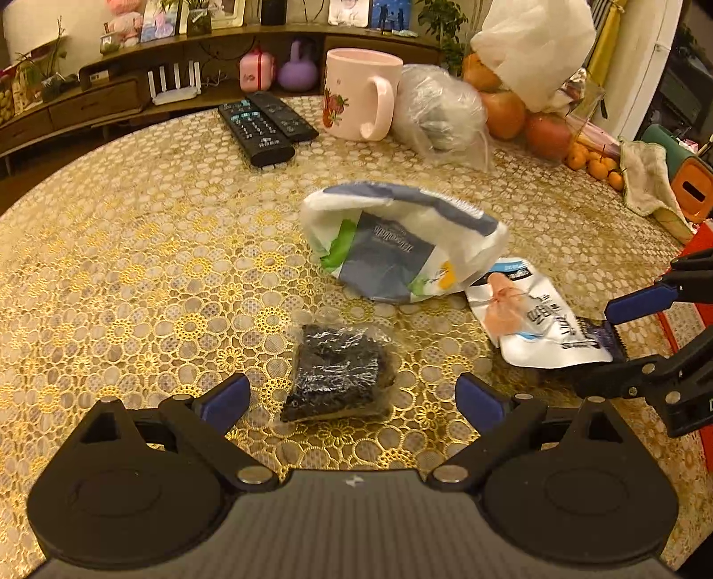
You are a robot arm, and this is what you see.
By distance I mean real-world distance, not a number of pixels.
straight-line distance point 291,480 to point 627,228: 496 mm
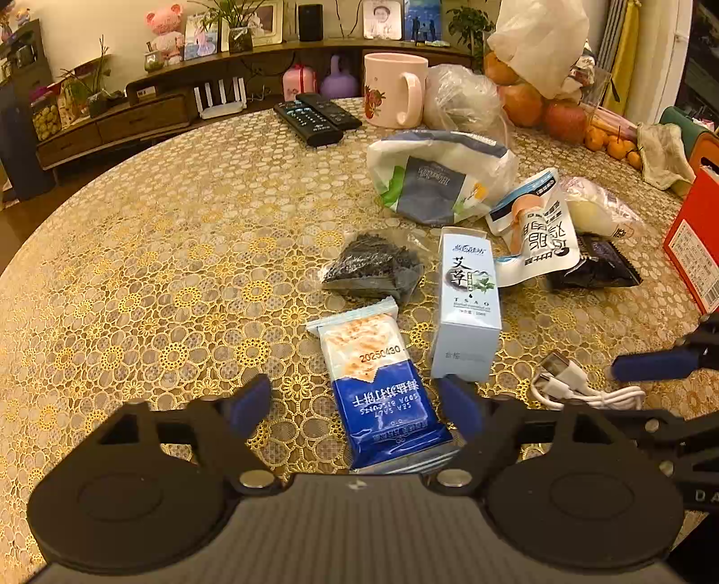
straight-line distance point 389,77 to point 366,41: 1348 mm
